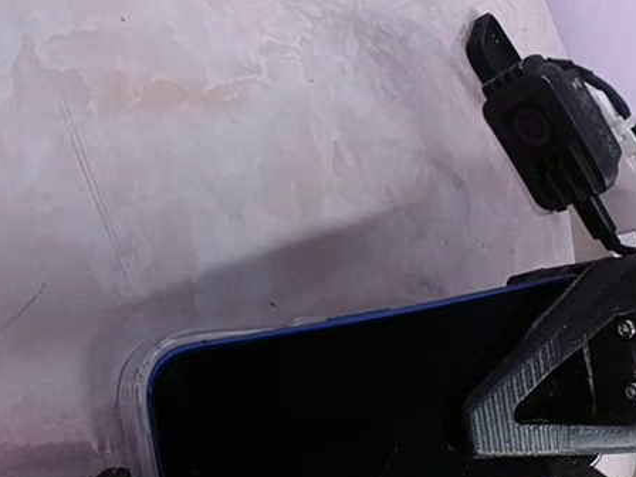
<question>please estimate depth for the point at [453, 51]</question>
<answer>About 28.4 cm</answer>
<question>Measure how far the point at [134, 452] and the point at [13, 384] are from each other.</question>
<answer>About 3.2 cm</answer>
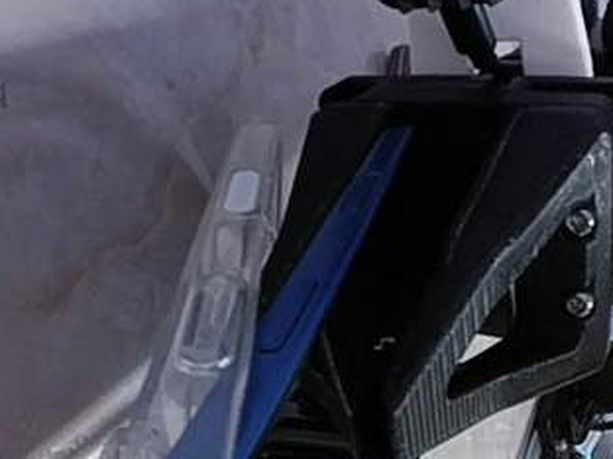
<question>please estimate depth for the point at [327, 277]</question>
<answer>About 11.5 cm</answer>
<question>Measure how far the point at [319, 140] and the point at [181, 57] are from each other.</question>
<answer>About 6.8 cm</answer>
